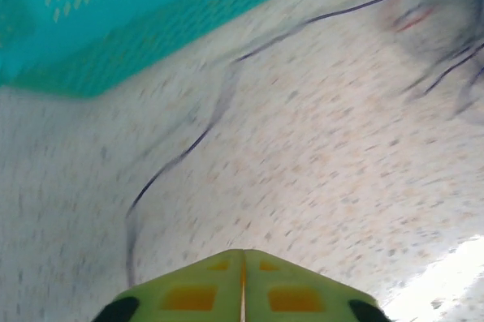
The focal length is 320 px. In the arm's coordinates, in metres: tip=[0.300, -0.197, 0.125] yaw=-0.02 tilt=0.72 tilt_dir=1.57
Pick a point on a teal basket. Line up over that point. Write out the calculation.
Teal basket: pixel (72, 24)
Where the gripper would land: (247, 246)
Error right in the picture: about -0.064 m
Error up in the picture: about 0.083 m
Picture right, in the arm's axes = (cos(yaw), sin(yaw)) = (cos(-0.02), sin(-0.02)) = (1.000, -0.020)
Picture up, in the arm's axes = (-sin(yaw), cos(yaw)) = (0.020, 1.000)
Move = error right * picture right + error up * picture up = -0.064 * (1.000, -0.020) + 0.083 * (0.020, 1.000) = (-0.062, 0.084) m
Goal = tip + move = (0.300, -0.197) + (-0.062, 0.084) = (0.238, -0.113) m
Length of the move = sqrt((-0.062)^2 + 0.084^2) = 0.104 m
Lined up already (within 0.02 m)? 0.104 >= 0.02, so no
